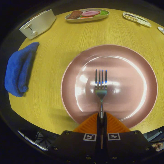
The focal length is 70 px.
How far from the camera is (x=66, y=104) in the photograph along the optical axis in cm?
13.9

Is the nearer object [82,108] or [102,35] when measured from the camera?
[82,108]

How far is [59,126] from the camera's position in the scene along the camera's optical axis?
15.5 cm

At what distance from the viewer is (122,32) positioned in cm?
16.4

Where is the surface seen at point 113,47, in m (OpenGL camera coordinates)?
(0.061, 0.084, -0.129)

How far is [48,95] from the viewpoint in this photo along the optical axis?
169mm

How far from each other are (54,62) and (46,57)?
0.046 m

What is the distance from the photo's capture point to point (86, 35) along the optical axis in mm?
180

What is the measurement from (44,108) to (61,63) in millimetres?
138

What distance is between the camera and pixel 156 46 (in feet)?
0.437

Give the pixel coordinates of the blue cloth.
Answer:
[17, 70]

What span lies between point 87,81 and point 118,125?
0.108 meters

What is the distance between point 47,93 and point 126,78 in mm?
187

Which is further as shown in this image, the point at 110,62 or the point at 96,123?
the point at 110,62

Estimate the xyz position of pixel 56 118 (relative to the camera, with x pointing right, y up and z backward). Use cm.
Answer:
(-7.1, -9.9, -15.9)

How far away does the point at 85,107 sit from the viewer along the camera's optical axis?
145 millimetres

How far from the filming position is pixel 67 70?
14.0 cm

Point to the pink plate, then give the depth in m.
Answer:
(132,68), 0.133 m

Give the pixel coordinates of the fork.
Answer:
[101,84]
